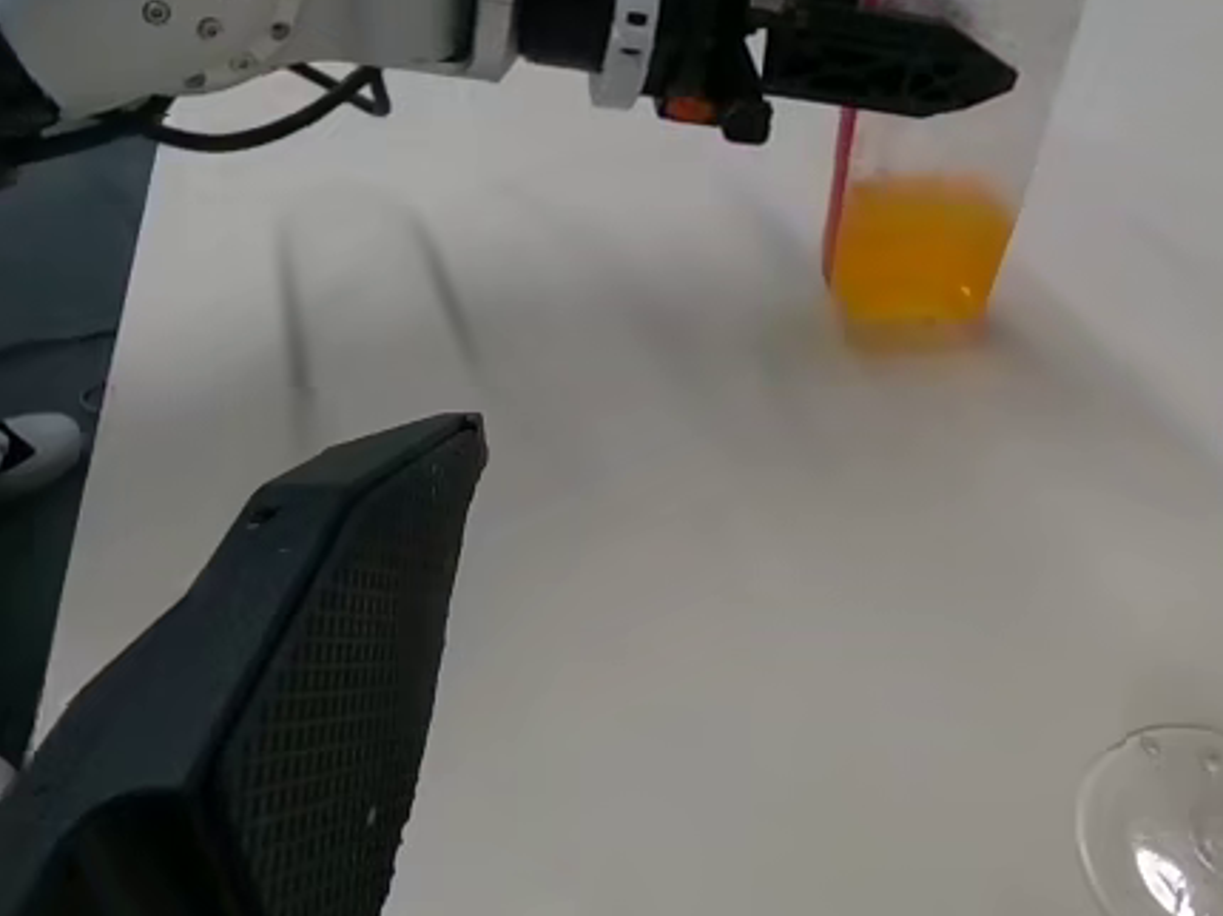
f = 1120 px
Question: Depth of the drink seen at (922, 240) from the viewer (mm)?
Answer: Its depth is about 383 mm.

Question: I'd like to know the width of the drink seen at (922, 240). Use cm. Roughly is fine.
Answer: Somewhere near 6 cm.

